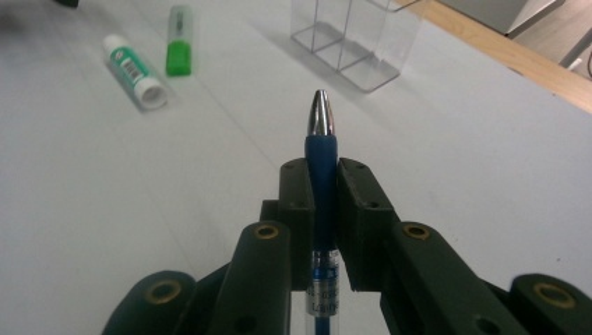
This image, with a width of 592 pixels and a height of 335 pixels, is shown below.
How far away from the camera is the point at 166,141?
25.9 cm

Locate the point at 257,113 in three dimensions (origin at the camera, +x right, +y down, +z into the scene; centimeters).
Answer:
(-3.5, -5.0, 28.4)

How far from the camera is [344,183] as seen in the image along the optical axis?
9.0cm

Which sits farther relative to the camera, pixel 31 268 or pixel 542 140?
pixel 542 140

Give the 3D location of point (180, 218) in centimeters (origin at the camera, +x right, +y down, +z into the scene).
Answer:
(-8.3, 3.7, 22.0)

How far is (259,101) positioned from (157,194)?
127 millimetres

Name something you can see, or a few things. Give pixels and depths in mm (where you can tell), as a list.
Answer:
- blue pen [320,150]: 96 mm
- clear organizer [356,42]

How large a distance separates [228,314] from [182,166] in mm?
215

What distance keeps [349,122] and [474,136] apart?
0.386 feet

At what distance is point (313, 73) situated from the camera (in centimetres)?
32.3

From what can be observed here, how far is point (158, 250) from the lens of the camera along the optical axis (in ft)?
0.675

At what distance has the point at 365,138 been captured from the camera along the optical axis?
10.78 inches

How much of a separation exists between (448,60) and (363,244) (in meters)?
0.348

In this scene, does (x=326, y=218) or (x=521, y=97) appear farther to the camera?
(x=521, y=97)

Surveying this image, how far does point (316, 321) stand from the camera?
0.375ft

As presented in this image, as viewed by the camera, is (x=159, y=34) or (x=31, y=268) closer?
(x=31, y=268)

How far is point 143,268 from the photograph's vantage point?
0.651 feet

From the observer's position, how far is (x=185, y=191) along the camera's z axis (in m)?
0.233
